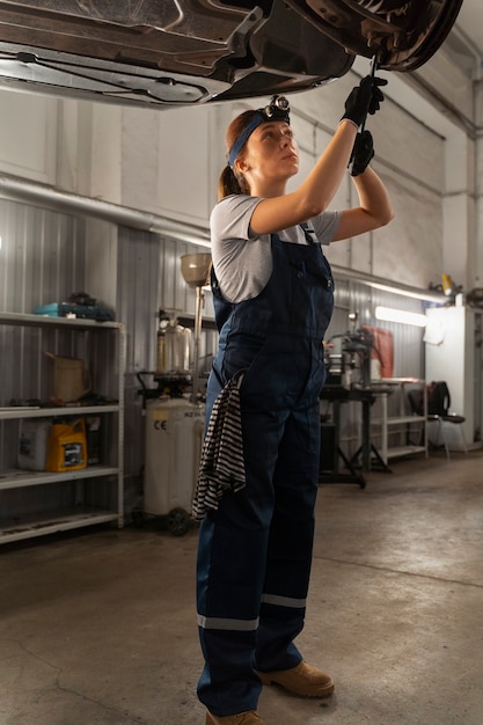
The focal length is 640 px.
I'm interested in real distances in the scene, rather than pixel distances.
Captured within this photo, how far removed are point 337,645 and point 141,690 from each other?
73 centimetres

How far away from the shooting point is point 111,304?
4344 millimetres

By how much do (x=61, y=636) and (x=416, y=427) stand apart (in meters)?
6.69

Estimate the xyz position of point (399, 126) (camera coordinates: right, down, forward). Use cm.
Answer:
(208, -311, 845)

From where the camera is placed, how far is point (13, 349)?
4055 mm

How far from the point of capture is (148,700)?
1884 millimetres

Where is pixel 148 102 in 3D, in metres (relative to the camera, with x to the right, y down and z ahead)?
(-0.28, -0.79, 1.94)

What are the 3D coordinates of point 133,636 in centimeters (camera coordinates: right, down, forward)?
(-40, 101, 236)

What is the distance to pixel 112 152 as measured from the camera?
442cm

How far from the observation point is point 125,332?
4328 mm

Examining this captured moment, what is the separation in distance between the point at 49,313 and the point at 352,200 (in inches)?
182

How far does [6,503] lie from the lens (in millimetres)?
3977

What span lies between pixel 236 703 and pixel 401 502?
146 inches

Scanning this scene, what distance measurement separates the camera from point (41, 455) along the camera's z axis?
3.92m

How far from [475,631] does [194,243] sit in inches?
136

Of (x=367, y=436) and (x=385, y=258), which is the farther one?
(x=385, y=258)

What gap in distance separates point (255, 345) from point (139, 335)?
3005mm

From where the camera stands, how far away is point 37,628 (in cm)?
246

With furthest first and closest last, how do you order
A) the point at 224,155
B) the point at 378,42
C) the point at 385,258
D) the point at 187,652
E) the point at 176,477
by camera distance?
the point at 385,258 > the point at 224,155 > the point at 176,477 > the point at 187,652 > the point at 378,42

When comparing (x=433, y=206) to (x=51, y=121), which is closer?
(x=51, y=121)

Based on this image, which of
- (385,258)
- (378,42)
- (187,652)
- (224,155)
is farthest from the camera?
(385,258)

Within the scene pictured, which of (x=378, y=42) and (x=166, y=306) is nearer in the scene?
(x=378, y=42)

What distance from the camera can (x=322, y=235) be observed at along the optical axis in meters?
1.93
